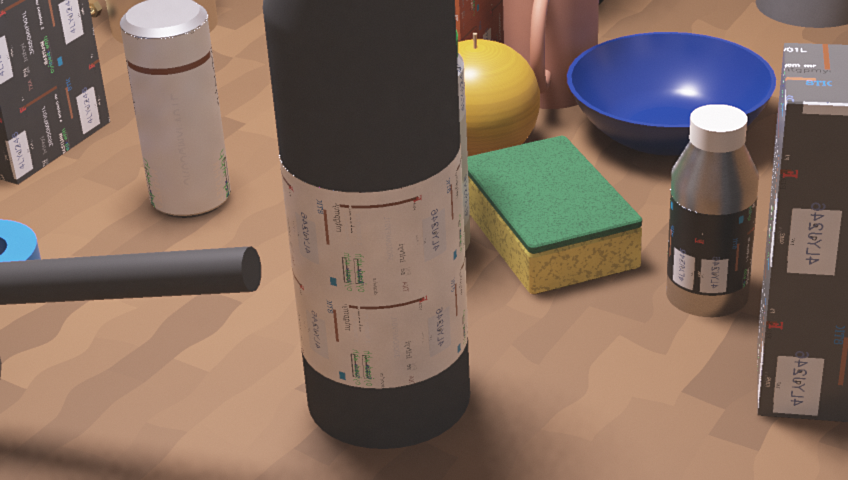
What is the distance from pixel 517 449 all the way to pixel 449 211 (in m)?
0.14

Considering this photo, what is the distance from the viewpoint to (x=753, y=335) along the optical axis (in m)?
0.86

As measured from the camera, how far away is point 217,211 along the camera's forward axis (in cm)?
99.7

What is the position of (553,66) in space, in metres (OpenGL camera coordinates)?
(0.090, 0.121, -1.073)

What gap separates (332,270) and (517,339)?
166 mm

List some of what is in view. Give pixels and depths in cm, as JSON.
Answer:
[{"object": "can", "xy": [176, 106], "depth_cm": 94.4}, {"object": "sponge", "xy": [552, 214], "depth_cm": 90.9}]

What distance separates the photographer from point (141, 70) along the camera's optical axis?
0.93 meters

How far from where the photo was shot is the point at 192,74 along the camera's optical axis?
3.078 feet

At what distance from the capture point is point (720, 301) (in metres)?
0.87

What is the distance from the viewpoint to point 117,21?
120.6cm

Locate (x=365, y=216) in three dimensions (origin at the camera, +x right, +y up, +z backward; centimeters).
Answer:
(-2.7, 1.1, -71.6)

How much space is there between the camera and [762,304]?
2.680ft

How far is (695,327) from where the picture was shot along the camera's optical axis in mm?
869

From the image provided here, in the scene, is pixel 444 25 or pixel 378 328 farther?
pixel 378 328

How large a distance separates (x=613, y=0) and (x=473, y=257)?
38.4cm

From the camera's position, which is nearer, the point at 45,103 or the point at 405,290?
the point at 405,290

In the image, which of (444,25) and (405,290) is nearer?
(444,25)

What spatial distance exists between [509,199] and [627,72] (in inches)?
8.20
